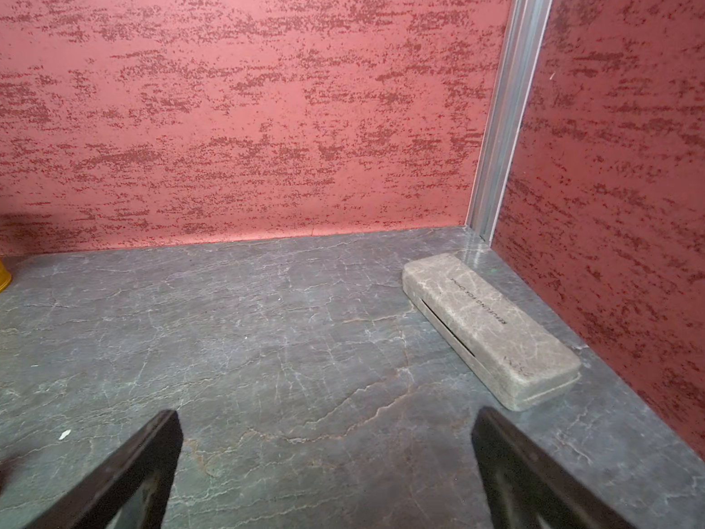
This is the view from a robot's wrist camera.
Q: Pixel 596,426 is how far from the camera?
A) 24.2 centimetres
B) 9.3 centimetres
C) 15.0 centimetres
D) 5.7 centimetres
A: A) 24.2 centimetres
Q: Pixel 605,90 is how far from the camera?
A) 98.1 centimetres
B) 32.5 centimetres
C) 56.5 centimetres
A: B) 32.5 centimetres
Q: Pixel 221,205 is how far from the camera?
A) 45.4 centimetres
B) 19.2 centimetres
C) 69.9 centimetres
D) 29.5 centimetres
A: A) 45.4 centimetres
Q: Pixel 476,411 is how far from the camera?
A) 24.8 centimetres
B) 49.9 centimetres
A: A) 24.8 centimetres
Q: Pixel 199,347 is how far from the camera?
A) 14.9 centimetres
B) 28.7 centimetres
A: B) 28.7 centimetres
Q: Pixel 368,421 is how far from the camera?
A) 14.2 centimetres
B) 39.4 centimetres
C) 23.7 centimetres
A: C) 23.7 centimetres
